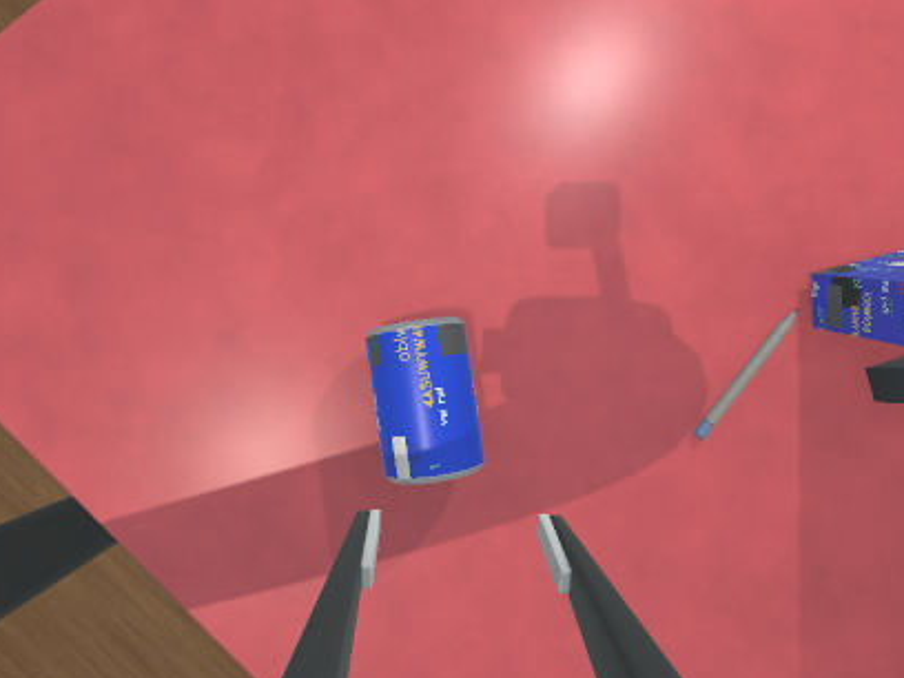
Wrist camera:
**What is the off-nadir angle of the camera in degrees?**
10°.

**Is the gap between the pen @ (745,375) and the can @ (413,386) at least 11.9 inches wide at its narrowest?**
No.

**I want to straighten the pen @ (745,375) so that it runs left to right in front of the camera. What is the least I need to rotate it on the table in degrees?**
50°.

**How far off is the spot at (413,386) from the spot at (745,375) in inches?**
11.4 inches.

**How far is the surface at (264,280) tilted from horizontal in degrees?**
0°.

